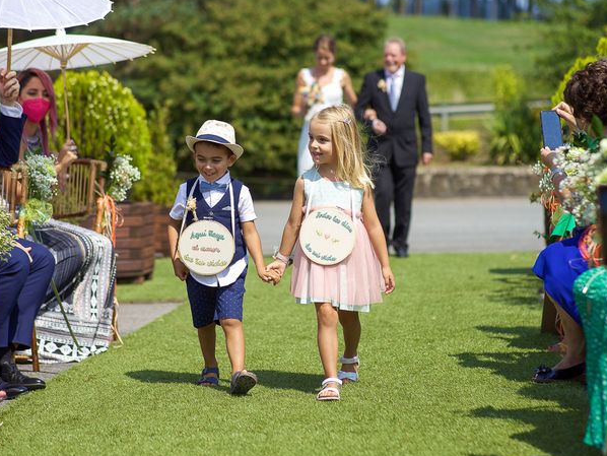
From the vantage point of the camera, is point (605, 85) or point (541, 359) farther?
point (541, 359)

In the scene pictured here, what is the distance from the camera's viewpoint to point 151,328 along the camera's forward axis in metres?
13.9

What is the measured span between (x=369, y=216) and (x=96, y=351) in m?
2.88

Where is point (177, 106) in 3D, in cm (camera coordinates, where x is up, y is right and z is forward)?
(227, -236, 3701)

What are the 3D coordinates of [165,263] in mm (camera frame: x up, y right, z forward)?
(-371, -1435, 20678)

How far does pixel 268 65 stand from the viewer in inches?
1449

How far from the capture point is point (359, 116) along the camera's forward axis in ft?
66.9

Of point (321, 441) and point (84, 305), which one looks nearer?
point (321, 441)

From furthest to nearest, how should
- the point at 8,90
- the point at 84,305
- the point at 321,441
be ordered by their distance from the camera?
the point at 84,305
the point at 8,90
the point at 321,441

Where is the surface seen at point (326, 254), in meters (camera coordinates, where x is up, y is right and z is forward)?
(-0.13, 0.11, 9.88)

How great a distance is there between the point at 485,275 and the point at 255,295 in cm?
274

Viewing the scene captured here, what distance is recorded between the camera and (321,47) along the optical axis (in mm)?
20735

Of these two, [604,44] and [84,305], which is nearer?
[84,305]

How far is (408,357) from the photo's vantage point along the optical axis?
11.5 m

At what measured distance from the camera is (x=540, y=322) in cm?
1358

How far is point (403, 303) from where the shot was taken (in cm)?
1542

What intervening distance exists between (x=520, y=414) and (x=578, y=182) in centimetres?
164

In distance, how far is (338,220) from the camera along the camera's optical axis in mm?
9925

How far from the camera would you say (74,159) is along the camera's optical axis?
497 inches

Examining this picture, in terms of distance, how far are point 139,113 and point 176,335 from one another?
18.9 ft

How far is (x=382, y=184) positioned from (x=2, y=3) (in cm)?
1055

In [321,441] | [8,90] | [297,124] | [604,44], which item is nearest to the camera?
[321,441]

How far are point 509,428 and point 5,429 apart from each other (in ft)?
7.55
